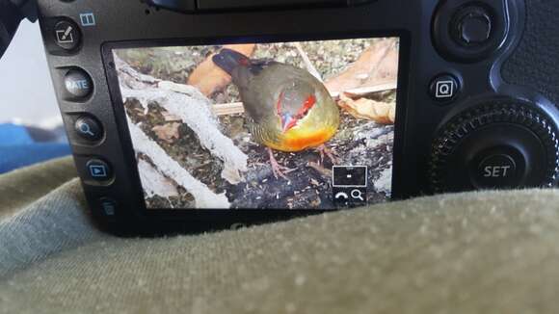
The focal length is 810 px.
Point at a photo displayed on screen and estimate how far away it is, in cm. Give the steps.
Location: (263, 122)
Edges: (128, 122), (394, 120)
Size in the image = sqrt((394 - 128)^2 + (122 - 120)^2) = 266 px
Real size ≈ 6.7 cm
Distance from the camera = focal length * real size / size in the image = 810 * 6.7 / 266 = 20.4 cm
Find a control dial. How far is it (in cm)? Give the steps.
Location: (495, 149)
Edges: (430, 160), (558, 137)
Size in the image = sqrt((558 - 430)^2 + (160 - 137)^2) = 130 px
Real size ≈ 3.1 cm
Distance from the camera = focal length * real size / size in the image = 810 * 3.1 / 130 = 19.3 cm
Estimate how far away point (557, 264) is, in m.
0.137
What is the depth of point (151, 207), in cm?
21.4
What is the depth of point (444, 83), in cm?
19.6
